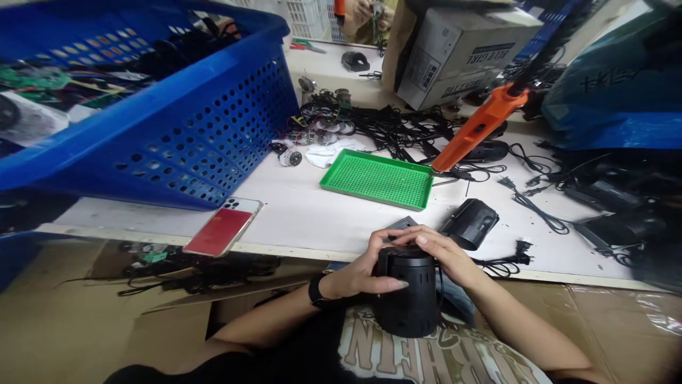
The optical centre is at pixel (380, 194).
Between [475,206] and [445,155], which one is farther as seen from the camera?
[475,206]

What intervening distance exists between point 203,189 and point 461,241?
48.2 centimetres

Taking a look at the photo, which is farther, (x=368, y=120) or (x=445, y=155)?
(x=368, y=120)

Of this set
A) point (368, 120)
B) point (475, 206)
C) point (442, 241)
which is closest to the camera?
point (442, 241)

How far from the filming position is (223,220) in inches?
13.64

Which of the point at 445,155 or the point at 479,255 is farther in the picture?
the point at 479,255

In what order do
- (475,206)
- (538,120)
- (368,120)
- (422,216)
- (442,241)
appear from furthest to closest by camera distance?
1. (538,120)
2. (368,120)
3. (422,216)
4. (475,206)
5. (442,241)

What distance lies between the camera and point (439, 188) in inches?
17.13

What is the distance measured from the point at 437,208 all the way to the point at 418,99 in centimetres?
45.8

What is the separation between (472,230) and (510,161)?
0.359m

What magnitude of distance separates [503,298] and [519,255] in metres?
0.171

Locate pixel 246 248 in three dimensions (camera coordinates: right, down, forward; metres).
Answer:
(-0.258, 0.139, 0.331)

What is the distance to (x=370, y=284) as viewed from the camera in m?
0.195

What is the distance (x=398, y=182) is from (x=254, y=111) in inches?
13.72

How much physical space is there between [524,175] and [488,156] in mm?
144

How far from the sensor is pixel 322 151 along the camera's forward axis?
0.452m

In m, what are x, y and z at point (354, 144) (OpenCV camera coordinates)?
(-0.069, -0.176, 0.463)

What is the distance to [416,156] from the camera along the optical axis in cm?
46.5

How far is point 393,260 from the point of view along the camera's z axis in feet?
0.717

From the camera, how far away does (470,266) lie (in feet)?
0.749

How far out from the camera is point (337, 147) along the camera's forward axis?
17.80 inches

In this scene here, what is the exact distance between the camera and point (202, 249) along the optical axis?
0.324m

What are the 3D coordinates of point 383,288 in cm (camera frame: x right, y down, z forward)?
(0.3, 14.1, 19.4)
